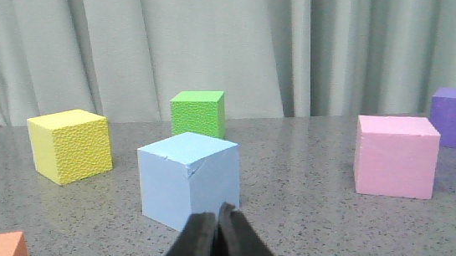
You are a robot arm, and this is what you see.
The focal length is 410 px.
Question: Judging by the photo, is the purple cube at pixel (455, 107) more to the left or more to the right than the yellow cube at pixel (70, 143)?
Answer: Right

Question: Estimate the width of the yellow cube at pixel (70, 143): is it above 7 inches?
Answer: No

